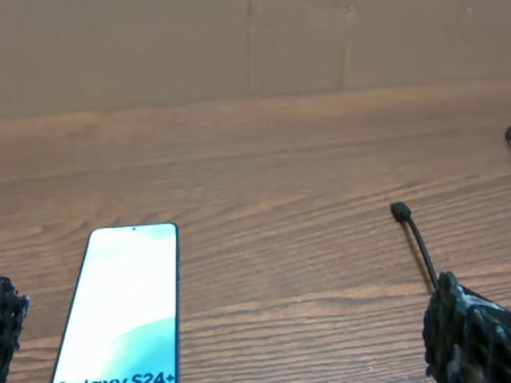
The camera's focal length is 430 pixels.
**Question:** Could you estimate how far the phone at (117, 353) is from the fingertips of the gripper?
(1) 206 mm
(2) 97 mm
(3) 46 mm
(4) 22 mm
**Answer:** (1)

